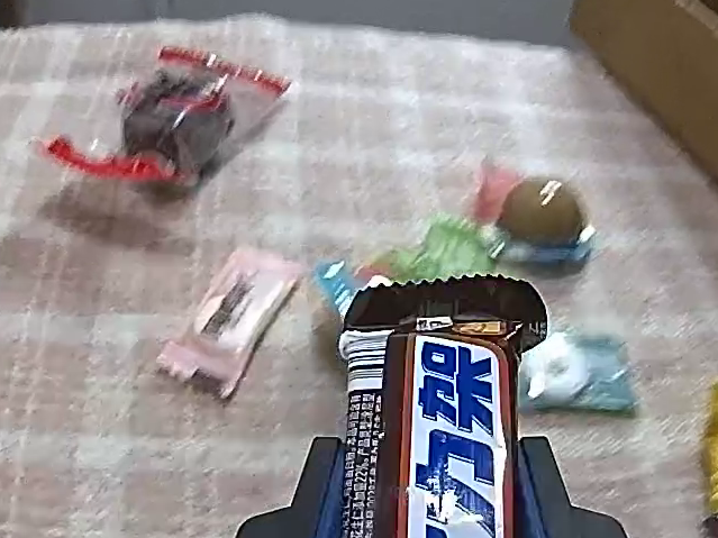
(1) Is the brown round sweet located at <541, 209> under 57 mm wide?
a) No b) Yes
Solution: b
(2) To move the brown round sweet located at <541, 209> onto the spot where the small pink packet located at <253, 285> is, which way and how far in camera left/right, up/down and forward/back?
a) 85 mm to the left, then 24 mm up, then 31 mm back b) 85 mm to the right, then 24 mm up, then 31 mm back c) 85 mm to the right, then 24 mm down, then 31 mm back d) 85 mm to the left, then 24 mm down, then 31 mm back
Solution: d
